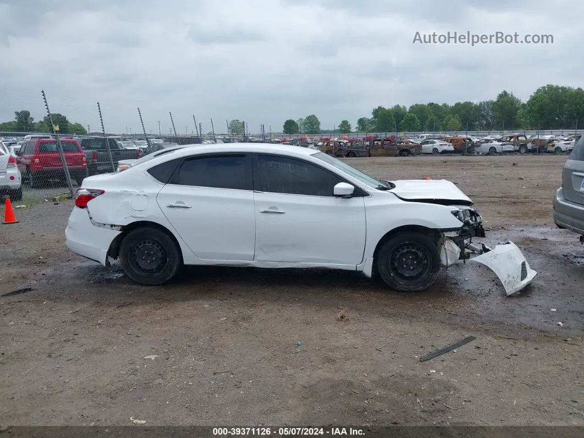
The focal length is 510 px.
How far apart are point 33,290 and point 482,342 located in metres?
5.02

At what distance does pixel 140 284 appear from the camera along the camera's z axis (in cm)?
605

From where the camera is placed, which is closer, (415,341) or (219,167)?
(415,341)

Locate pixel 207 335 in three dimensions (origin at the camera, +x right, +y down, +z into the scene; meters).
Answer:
(-0.77, 1.06, 4.61)

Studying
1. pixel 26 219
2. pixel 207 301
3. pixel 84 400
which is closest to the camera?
pixel 84 400

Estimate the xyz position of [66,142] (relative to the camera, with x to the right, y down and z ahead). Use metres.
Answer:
(-7.39, -2.49, 16.58)

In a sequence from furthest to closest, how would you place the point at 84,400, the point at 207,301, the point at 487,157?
1. the point at 487,157
2. the point at 207,301
3. the point at 84,400

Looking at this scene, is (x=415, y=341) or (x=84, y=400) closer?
(x=84, y=400)

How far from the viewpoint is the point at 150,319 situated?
16.5 feet

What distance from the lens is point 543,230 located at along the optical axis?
8.98m

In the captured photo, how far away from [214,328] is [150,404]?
1.31 m

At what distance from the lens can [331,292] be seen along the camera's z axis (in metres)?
5.73

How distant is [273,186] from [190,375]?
2533 mm

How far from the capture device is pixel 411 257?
5.60 meters

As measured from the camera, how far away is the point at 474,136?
71.5m

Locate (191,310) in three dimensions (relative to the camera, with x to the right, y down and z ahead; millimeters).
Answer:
(-1039, 945, 5230)

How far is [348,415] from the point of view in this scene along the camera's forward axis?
3.34m

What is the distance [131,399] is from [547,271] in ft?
17.5

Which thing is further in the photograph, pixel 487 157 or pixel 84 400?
pixel 487 157

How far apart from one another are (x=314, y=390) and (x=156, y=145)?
20287 mm

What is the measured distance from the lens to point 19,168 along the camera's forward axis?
55.9ft

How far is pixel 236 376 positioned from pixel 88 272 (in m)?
3.73

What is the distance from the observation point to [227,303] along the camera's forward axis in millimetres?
5438
